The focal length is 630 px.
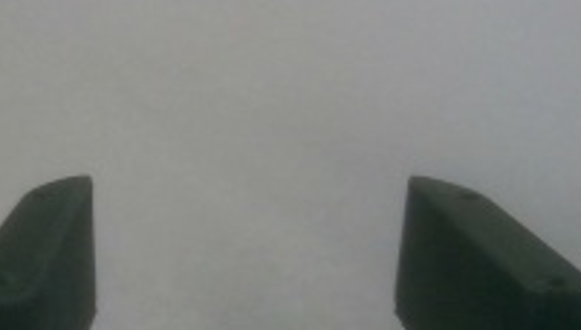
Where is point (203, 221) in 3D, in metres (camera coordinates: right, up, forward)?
(-0.025, -0.016, 0.178)

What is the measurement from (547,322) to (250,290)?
10.1 centimetres

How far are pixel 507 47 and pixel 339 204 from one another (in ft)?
0.273

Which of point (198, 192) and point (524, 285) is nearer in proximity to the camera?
point (524, 285)

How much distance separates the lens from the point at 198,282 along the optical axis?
167mm

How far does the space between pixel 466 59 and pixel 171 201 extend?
107mm

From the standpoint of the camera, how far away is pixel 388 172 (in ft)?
0.621

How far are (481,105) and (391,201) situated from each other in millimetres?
46

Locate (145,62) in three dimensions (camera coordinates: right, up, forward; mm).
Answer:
(-51, 36, 216)

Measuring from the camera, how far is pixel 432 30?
224 mm

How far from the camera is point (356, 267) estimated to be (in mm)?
170

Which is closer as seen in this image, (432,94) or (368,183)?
(368,183)

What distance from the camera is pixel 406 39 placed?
222 millimetres

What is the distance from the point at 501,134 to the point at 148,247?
0.357ft

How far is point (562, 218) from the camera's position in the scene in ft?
0.591

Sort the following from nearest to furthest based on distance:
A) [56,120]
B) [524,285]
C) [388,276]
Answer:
[524,285]
[388,276]
[56,120]

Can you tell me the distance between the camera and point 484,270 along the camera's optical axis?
0.082m

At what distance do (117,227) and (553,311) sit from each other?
0.130 meters

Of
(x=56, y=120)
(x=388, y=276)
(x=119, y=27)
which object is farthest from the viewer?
(x=119, y=27)

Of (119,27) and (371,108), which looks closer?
(371,108)

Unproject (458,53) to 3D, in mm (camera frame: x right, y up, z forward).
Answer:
(54, 36, 218)

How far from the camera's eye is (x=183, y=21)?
228 millimetres

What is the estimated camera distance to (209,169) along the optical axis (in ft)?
0.621
